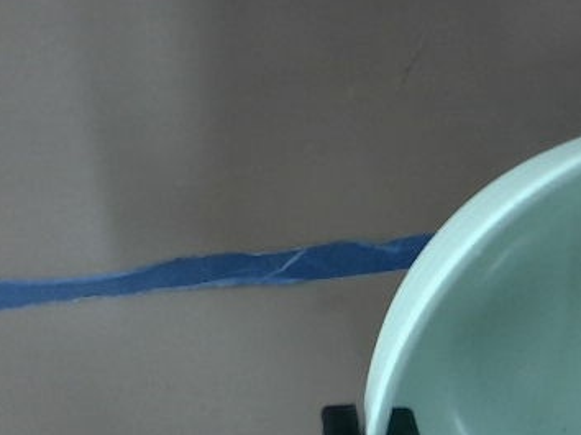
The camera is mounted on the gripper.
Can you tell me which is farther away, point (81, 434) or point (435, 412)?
Point (81, 434).

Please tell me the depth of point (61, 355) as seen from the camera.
22.1 cm.

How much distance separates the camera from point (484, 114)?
21.6 cm.

